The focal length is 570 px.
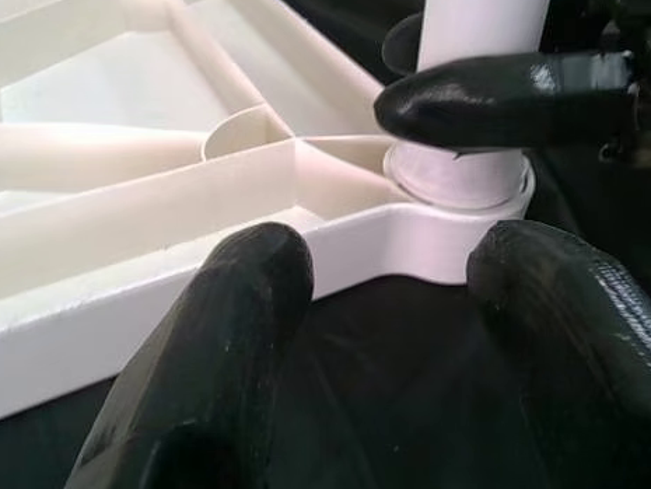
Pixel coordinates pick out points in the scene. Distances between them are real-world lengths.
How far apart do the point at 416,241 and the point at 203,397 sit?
0.141 metres

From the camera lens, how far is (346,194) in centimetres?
20.4

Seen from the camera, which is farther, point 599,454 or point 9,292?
point 9,292

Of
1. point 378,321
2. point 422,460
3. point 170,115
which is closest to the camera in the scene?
point 422,460

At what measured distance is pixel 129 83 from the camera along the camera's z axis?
10.89 inches

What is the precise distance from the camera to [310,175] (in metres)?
0.207

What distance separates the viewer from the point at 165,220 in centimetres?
19.5

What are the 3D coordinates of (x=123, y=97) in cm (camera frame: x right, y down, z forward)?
(-9.5, -6.9, 26.9)

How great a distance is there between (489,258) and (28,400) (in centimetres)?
13.8

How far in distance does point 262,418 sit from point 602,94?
0.127 metres

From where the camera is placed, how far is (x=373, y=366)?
17.5cm

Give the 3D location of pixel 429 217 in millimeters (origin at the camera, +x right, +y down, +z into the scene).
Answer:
(34, -9, 187)

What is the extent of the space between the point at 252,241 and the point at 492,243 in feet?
0.128

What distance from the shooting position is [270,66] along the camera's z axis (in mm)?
296

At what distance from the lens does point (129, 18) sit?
31.1cm

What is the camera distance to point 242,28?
32.8cm

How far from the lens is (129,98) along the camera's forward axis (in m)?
0.268

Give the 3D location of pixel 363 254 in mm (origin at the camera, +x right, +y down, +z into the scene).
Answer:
(13, 3, 192)

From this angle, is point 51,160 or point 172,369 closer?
point 172,369

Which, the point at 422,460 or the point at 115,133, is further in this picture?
the point at 115,133

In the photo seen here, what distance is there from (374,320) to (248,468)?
0.128 m

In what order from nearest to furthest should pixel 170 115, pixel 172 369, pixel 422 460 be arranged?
pixel 172 369 < pixel 422 460 < pixel 170 115

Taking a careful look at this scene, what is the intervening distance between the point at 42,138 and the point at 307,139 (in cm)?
9.6
